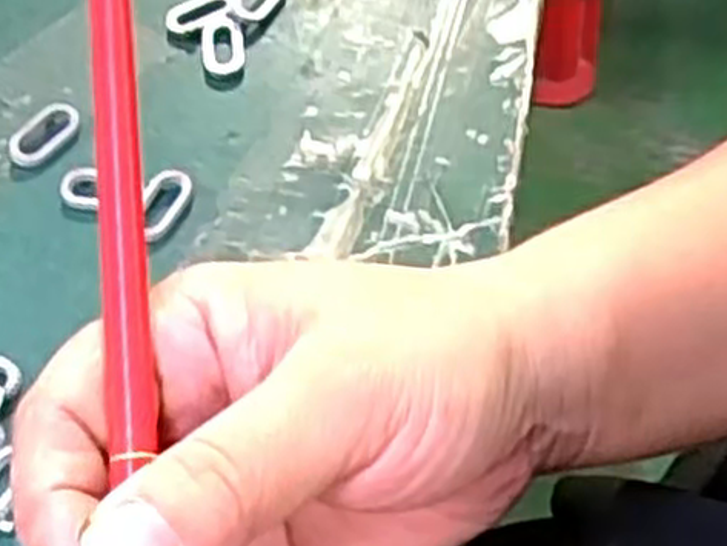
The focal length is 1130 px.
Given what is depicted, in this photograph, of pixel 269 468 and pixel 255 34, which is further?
pixel 255 34

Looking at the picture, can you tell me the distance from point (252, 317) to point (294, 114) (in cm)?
14.3

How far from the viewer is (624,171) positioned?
130.7 centimetres

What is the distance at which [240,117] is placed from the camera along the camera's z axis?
1.145ft

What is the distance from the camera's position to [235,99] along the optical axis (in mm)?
353

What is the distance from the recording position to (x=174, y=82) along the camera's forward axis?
356 mm

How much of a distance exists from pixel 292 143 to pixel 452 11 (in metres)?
0.076

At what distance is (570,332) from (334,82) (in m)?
0.147

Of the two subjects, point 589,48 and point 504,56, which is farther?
point 589,48

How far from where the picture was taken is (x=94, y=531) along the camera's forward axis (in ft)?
0.614

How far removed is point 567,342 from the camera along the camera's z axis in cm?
23.9

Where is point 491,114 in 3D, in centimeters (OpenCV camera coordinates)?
(3.9, -4.8, 34.7)

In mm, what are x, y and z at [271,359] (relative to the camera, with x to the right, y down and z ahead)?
(-18, 17, 216)

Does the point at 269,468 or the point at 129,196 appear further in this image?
the point at 129,196

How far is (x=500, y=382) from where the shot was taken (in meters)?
0.223

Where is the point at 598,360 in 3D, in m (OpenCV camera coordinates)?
(0.050, 0.019, 0.244)

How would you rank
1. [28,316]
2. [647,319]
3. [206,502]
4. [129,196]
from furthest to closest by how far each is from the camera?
[28,316] → [647,319] → [129,196] → [206,502]

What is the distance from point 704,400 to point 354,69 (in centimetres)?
15.6

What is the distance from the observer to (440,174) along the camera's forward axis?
332mm

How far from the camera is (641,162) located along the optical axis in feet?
4.310

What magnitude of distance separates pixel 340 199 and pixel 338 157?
1.6 cm

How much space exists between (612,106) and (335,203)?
1101 millimetres

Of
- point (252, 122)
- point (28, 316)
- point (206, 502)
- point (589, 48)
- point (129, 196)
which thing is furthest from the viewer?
point (589, 48)
